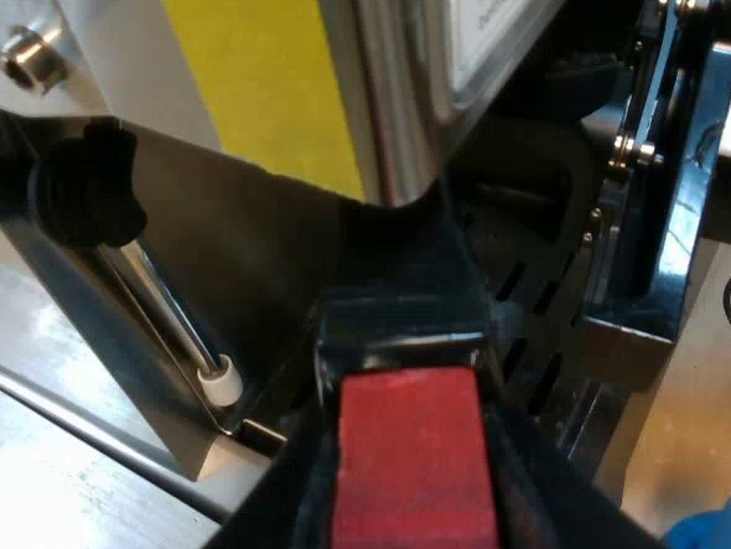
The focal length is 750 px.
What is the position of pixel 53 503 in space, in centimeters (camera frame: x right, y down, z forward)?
(-11.3, 8.4, 27.7)

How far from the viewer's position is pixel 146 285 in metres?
0.215

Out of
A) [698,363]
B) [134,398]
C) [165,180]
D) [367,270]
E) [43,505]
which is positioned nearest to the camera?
[367,270]

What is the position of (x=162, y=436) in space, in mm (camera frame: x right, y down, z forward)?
(-68, 55, 255)

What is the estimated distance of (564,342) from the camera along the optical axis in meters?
0.283

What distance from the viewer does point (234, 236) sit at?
0.249 meters

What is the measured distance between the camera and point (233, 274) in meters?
0.255

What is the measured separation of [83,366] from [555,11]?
0.822 ft

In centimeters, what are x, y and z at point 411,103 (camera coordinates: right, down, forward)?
(0.6, -2.1, 9.5)

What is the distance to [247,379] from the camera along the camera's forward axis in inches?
11.05

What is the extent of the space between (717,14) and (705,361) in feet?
0.611

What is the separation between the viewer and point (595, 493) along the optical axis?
0.087m

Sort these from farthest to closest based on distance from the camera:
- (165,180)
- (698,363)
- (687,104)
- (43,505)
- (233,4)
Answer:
(698,363) → (43,505) → (165,180) → (687,104) → (233,4)

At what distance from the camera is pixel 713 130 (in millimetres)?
179

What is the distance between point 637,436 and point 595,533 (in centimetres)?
22.3

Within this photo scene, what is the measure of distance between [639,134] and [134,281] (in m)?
0.141

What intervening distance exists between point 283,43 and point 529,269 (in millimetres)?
235

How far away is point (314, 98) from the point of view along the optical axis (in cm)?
9.3

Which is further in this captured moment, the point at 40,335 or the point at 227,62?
the point at 40,335

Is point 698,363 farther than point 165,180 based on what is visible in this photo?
Yes

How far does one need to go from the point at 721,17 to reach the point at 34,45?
0.162m

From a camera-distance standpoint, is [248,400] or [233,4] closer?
[233,4]

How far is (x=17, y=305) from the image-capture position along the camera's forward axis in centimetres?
33.6
